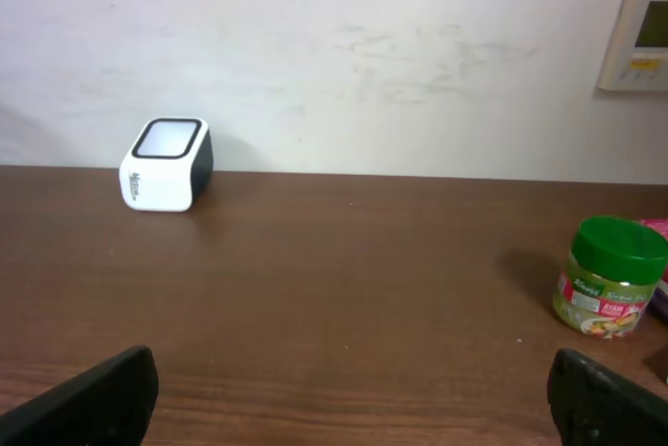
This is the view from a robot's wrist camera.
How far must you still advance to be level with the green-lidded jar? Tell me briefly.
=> I'd say 187 mm.
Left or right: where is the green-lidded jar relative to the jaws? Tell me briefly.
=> The answer is right.
